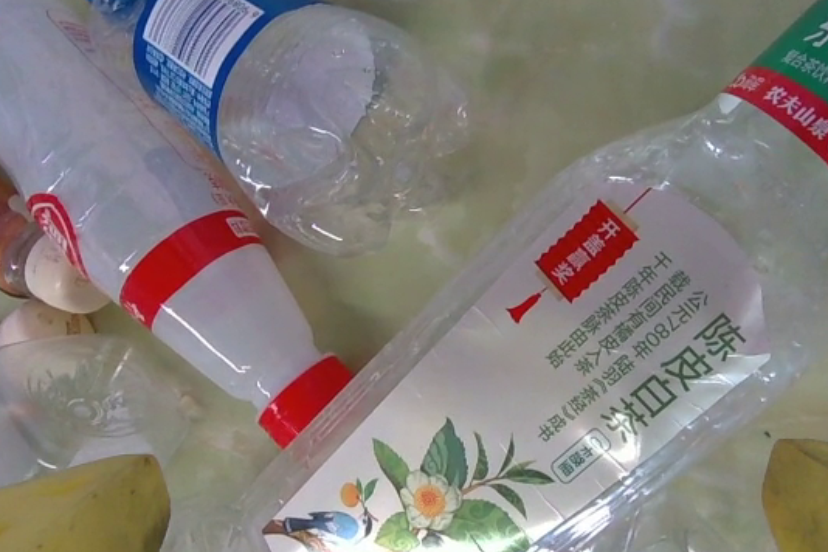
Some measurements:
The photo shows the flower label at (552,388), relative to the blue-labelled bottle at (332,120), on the right.
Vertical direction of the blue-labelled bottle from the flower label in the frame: up
